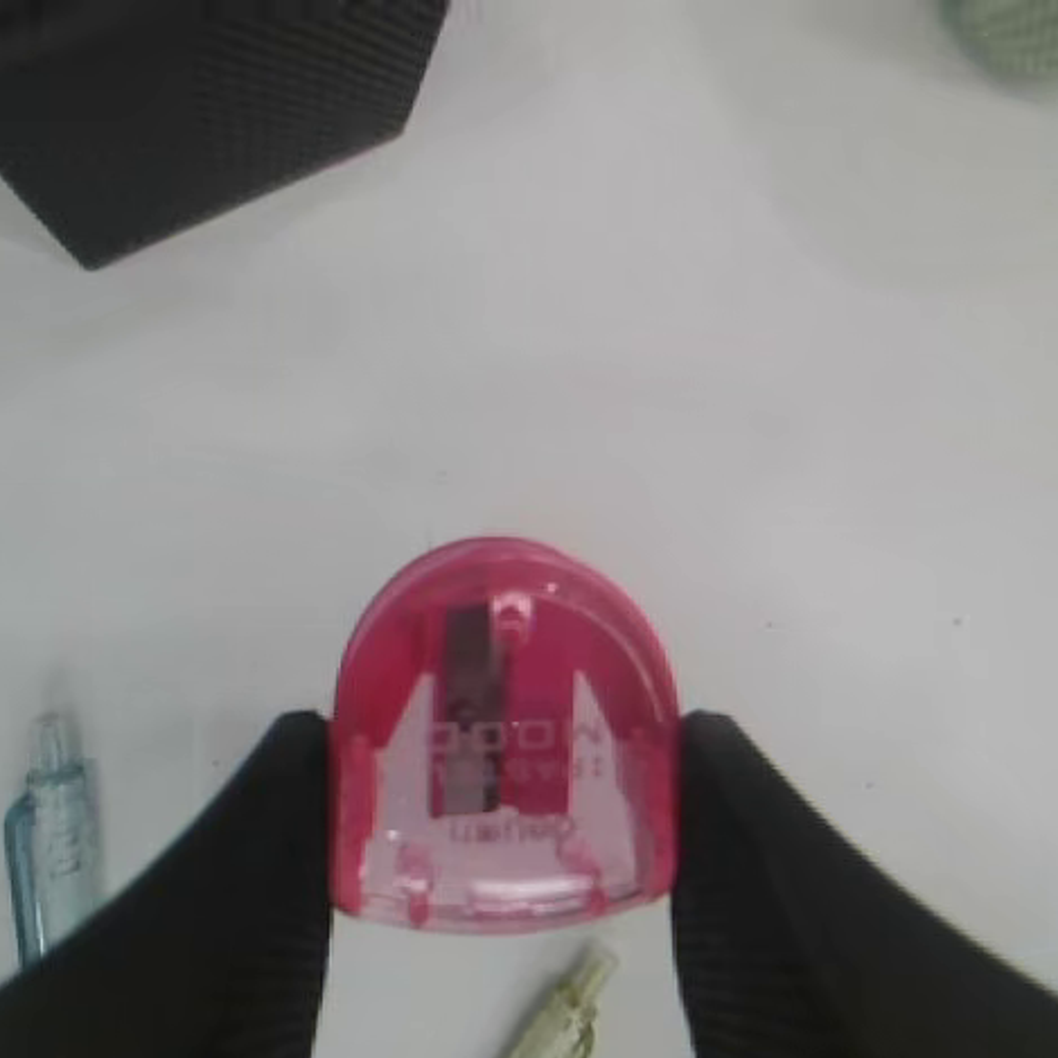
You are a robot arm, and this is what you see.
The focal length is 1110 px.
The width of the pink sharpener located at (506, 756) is 36 millimetres.
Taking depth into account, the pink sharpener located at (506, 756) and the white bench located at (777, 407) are 155 millimetres apart.
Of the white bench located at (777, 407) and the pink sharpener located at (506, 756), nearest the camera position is the pink sharpener.
